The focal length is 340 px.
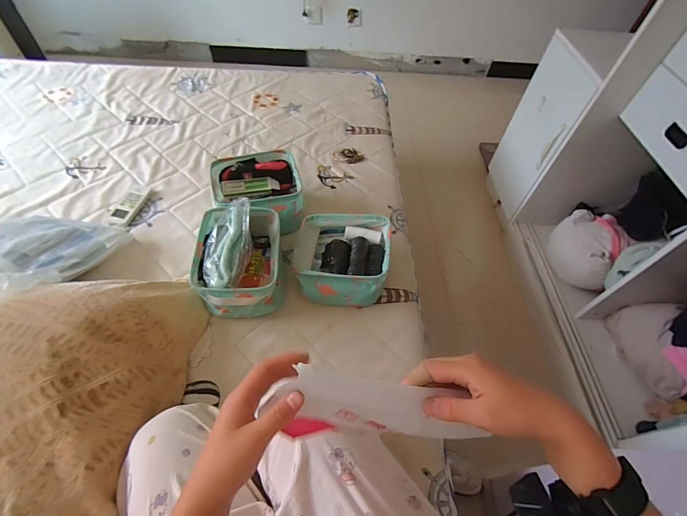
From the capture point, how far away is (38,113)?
1084mm

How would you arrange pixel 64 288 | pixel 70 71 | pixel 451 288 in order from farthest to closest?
1. pixel 451 288
2. pixel 70 71
3. pixel 64 288

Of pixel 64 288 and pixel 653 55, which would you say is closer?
pixel 64 288

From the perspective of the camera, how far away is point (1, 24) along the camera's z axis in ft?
4.75

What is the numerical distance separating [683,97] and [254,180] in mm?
1057

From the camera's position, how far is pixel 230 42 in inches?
85.47

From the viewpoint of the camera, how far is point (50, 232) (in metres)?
0.74

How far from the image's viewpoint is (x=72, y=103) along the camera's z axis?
3.672ft

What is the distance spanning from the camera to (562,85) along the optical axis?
1.10 meters

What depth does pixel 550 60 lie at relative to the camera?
3.810 feet

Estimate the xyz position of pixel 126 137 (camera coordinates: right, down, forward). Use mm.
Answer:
(-652, -362, 1029)

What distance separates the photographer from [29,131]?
102.8cm

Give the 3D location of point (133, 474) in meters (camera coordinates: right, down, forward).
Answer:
(-0.274, 0.282, 0.447)

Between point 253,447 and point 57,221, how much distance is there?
0.82 metres

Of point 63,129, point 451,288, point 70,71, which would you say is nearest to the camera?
point 63,129

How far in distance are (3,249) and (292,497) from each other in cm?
72.9

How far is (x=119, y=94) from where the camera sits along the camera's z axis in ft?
3.80

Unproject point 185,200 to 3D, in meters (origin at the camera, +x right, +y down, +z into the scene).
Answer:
(-0.412, -0.150, 0.894)

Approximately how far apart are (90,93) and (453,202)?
182.0 centimetres

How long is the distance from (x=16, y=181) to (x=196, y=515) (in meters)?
1.07

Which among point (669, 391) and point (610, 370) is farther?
point (610, 370)

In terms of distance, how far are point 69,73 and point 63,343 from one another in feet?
3.90

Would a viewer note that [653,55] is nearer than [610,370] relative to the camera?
Yes
